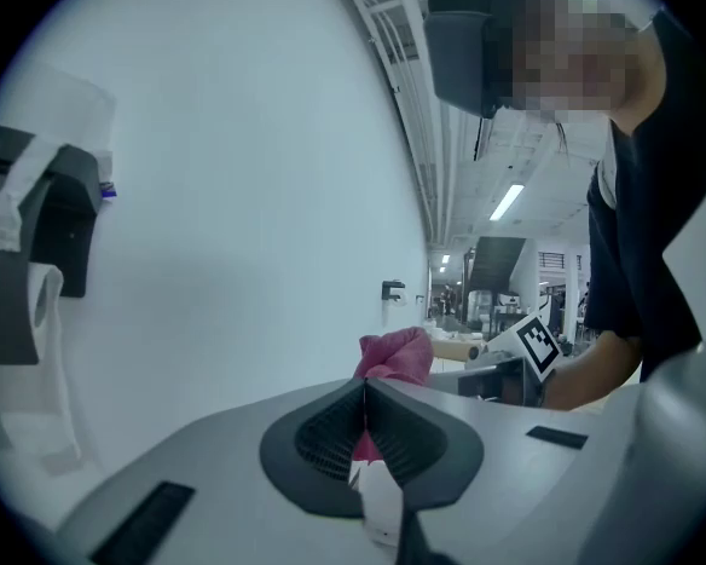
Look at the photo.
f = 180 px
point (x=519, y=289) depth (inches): 142.5
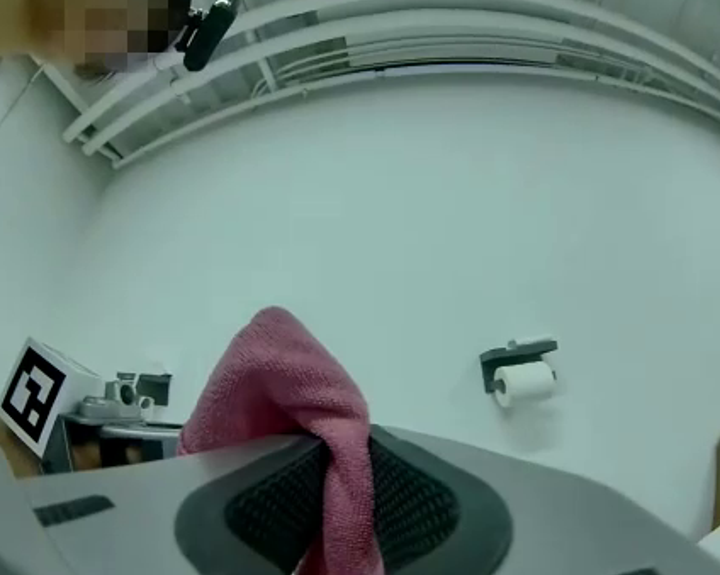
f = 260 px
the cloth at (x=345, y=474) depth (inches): 3.3
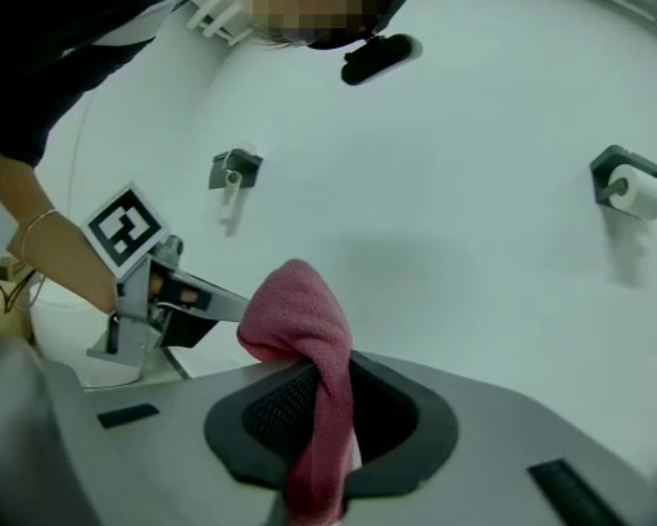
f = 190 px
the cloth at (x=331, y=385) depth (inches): 3.5
